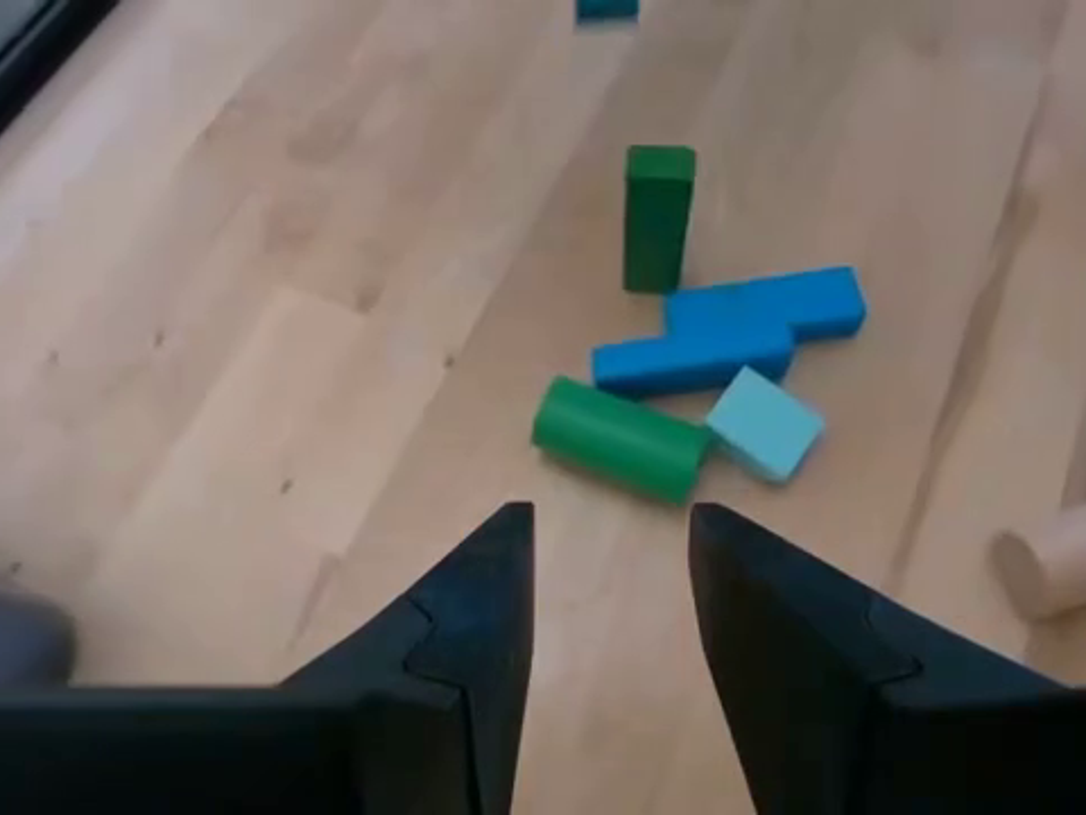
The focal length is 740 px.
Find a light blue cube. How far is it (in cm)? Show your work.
Position in the image: (765, 426)
Edges: (720, 398), (807, 456)
Apparent span = √((807 − 720)² + (456 − 398)²) = 105 px
True span ≈ 3.7 cm
Distance = focal length × true span / apparent span = 740 × 3.7 / 105 = 26.1 cm
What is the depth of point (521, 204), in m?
0.341
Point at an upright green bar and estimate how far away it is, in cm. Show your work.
Position in the image: (659, 216)
Edges: (626, 218), (689, 220)
Apparent span = √((689 − 626)² + (220 − 218)²) = 63 px
True span ≈ 2.3 cm
Distance = focal length × true span / apparent span = 740 × 2.3 / 63 = 27.0 cm
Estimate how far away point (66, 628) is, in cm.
28.4
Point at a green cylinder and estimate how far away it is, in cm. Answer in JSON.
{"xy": [621, 435], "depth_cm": 26.6}
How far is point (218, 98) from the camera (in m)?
0.391
